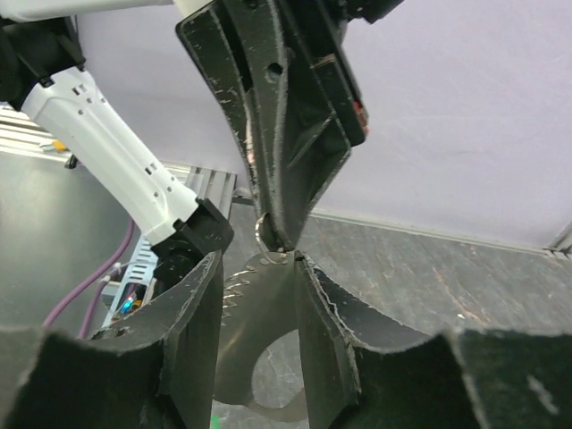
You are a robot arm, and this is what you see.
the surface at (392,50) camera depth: 61.4cm.
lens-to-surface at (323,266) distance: 62.9cm.
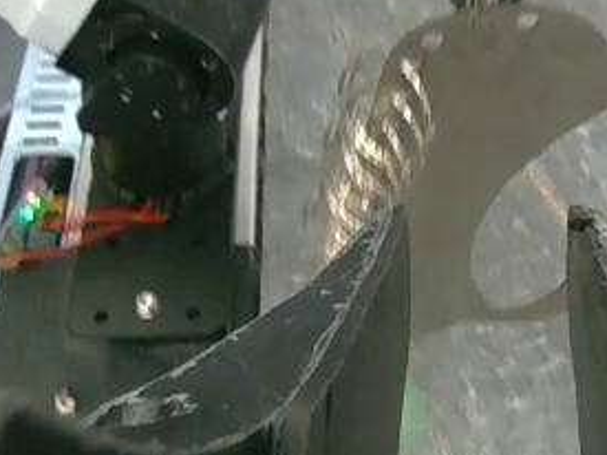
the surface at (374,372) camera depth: 11.3cm.
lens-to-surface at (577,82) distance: 16.9cm.
